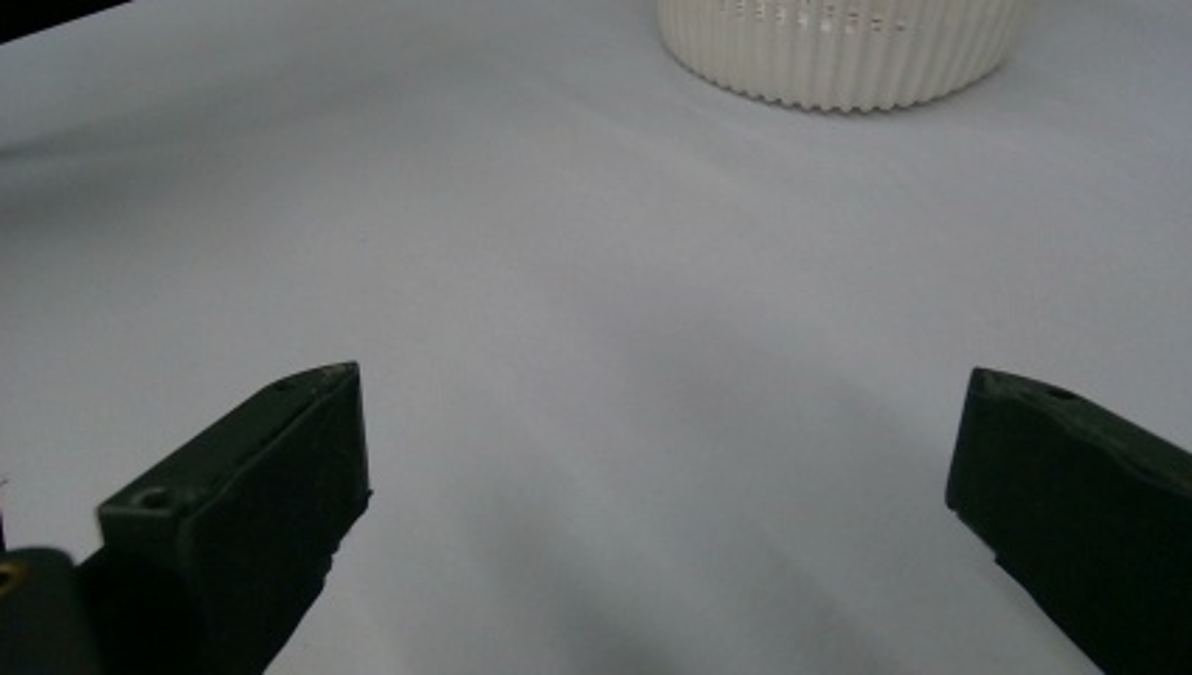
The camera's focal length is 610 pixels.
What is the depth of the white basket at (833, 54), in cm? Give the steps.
Physical span ≈ 12.2 cm
Opposite edges: (676, 54), (1005, 54)
Apparent span = 1005 − 676 = 329 px
Depth = focal length × physical span / apparent span = 610 × 12.2 / 329 = 22.6 cm
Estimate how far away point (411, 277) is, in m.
0.204
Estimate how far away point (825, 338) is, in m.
0.163
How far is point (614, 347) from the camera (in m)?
0.172
